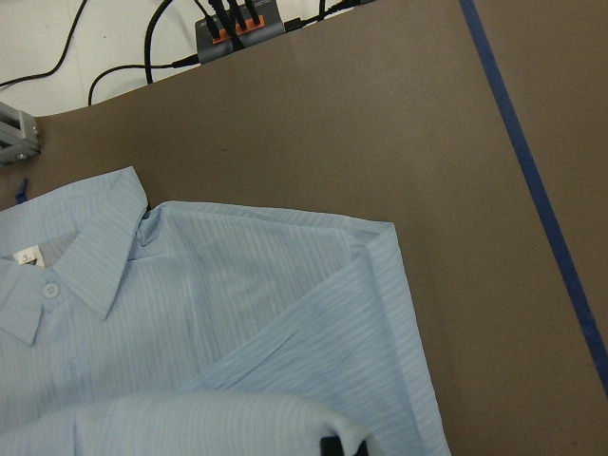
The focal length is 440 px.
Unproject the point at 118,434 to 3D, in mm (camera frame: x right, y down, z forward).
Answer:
(-95, 106, 223)

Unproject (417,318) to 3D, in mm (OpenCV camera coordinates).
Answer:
(79, 65, 310)

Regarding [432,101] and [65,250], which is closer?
[432,101]

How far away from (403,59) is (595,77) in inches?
5.42

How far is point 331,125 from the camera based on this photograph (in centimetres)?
34.4

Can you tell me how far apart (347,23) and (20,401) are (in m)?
0.401

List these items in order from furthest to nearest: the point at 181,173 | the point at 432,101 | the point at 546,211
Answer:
the point at 181,173
the point at 432,101
the point at 546,211

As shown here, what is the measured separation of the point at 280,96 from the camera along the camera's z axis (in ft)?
1.165

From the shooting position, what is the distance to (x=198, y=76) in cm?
37.0

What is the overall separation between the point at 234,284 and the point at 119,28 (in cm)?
37.0

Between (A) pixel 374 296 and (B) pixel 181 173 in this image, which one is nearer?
(A) pixel 374 296

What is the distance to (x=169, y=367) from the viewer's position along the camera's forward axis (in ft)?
1.094

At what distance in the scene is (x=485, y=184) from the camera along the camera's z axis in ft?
1.039

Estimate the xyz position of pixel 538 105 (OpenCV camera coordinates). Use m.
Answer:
(0.170, -0.088, 0.319)

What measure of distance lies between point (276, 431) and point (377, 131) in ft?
0.751

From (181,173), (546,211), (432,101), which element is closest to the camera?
(546,211)

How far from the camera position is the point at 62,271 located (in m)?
0.361

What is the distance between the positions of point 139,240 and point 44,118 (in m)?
0.143

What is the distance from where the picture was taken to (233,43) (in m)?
0.400

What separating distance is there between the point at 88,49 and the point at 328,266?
1.349 feet

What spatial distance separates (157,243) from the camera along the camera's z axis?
0.350 metres

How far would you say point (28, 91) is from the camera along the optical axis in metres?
0.524

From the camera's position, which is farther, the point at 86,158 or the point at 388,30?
the point at 86,158
